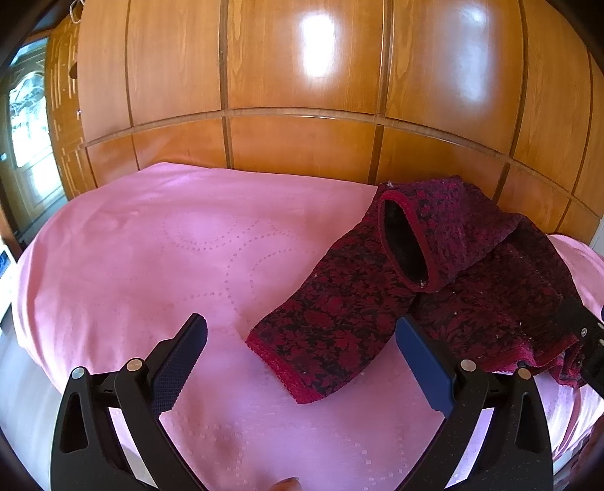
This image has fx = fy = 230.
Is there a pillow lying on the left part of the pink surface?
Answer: No, the left part of the pink surface is empty.
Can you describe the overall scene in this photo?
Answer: A dark red and black patterned garment lies crumpled on a surface covered with a shiny pink cloth. Behind it is a glossy wood-paneled wall, with a bright doorway or window area at the far left. Two black gripper fingers reach in from the bottom of the view.
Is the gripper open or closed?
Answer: Open
What depth does the camera see the point at x=220, y=408 at in cm? A rough figure will do.
Answer: 14 centimeters
